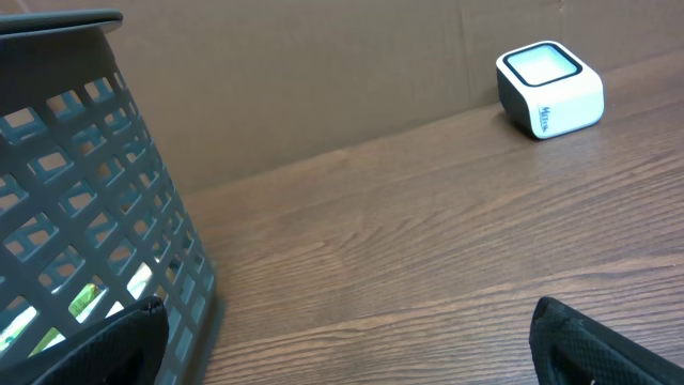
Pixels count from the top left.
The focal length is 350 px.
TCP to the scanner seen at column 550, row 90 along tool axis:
0.364 meters
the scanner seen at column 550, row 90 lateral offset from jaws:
right by 0.253 meters
